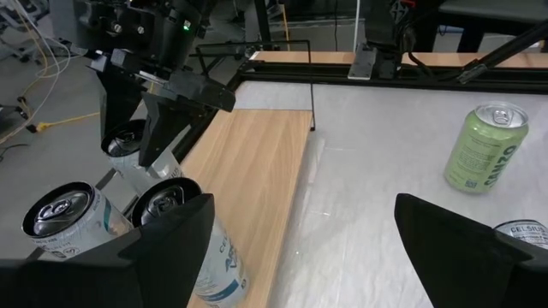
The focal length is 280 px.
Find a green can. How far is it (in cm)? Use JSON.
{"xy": [495, 127], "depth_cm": 32.6}
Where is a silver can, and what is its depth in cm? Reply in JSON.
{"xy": [527, 230], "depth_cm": 29.7}
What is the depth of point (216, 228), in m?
0.22
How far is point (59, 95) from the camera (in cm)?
280.7
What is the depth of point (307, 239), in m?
0.39
